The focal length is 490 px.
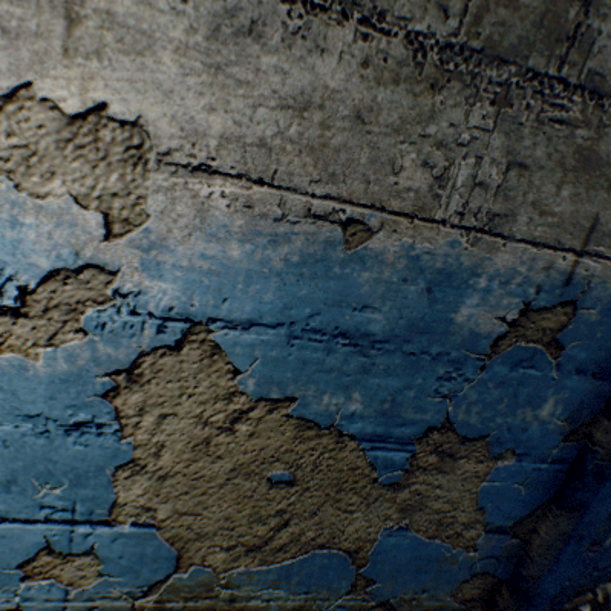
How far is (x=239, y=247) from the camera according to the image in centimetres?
106

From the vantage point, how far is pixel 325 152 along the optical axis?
0.98 m

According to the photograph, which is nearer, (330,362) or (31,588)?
(330,362)

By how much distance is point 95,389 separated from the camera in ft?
3.90

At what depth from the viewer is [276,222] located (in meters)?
1.04

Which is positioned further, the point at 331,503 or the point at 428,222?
the point at 331,503

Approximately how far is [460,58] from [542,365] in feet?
2.72

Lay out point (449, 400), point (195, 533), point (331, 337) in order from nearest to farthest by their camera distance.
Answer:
point (331, 337), point (449, 400), point (195, 533)

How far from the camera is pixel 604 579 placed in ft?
5.97

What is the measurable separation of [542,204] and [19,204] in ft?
3.59

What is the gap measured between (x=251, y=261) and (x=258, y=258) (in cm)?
1

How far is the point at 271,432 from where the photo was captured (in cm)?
131

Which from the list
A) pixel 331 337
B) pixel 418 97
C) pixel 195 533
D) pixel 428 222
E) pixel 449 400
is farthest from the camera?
pixel 195 533

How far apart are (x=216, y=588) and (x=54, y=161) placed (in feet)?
4.29

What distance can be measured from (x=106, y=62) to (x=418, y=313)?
83 cm

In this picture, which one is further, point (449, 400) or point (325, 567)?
point (325, 567)

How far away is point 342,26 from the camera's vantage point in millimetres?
869

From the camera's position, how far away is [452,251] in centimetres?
111

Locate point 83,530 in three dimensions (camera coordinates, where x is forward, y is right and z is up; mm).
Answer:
(1396, -580, -591)

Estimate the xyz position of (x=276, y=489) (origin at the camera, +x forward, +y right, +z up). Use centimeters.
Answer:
(140, -7, -50)

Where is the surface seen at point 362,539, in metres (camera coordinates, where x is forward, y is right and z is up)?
(1.55, 0.18, -0.72)

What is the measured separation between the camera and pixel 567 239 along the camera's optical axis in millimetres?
1123

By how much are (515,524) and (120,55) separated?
1706mm
